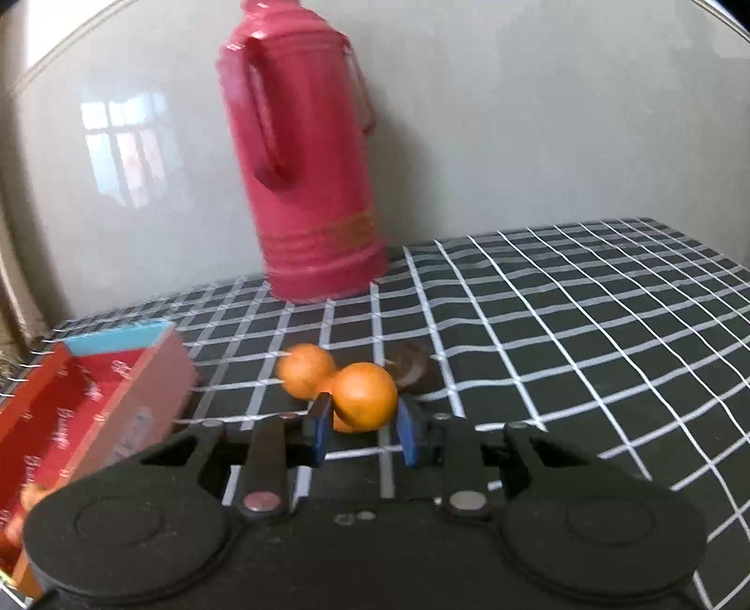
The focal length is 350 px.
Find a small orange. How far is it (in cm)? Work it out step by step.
Pixel: (305, 370)
Opposite edges: (286, 391), (322, 348)
Size in pixels = √((322 − 286)² + (391 − 348)²) = 56 px
Actual size ≈ 3.7 cm
Depth = focal length × actual size / size in pixels = 350 × 3.7 / 56 = 23.1 cm
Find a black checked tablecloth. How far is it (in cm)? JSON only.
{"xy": [562, 338], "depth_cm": 24.0}
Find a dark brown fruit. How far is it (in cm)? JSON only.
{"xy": [413, 370], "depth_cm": 21.0}
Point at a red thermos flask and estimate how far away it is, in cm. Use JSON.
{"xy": [305, 155], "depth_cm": 29.7}
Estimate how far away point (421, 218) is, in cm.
47.4
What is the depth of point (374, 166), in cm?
43.9
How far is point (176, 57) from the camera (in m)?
0.343
